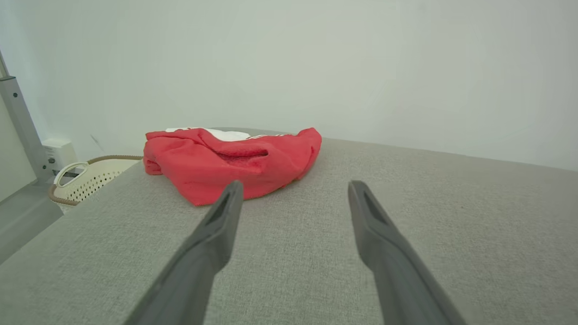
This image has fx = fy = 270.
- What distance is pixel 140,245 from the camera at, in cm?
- Roughly 23.9 cm from the viewpoint.
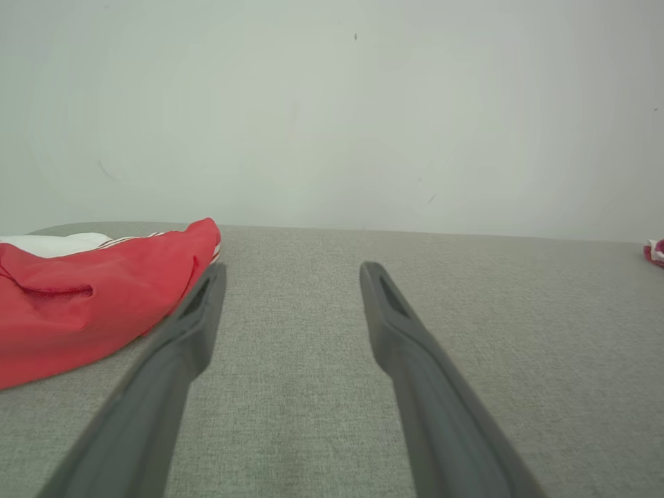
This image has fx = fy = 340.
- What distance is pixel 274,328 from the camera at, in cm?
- Roughly 24.7 cm from the viewpoint.
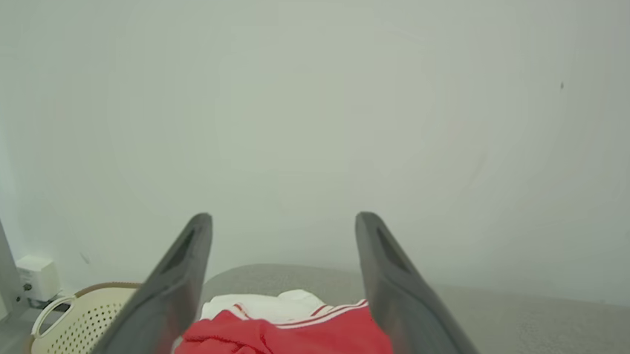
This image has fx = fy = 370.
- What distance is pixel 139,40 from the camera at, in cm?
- Roughly 57.2 cm from the viewpoint.
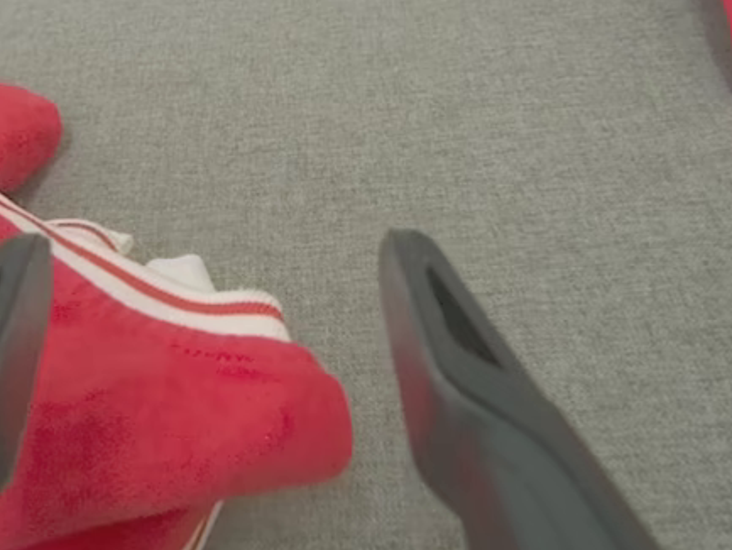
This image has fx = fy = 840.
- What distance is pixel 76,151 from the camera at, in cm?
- Roughly 23.2 cm from the viewpoint.
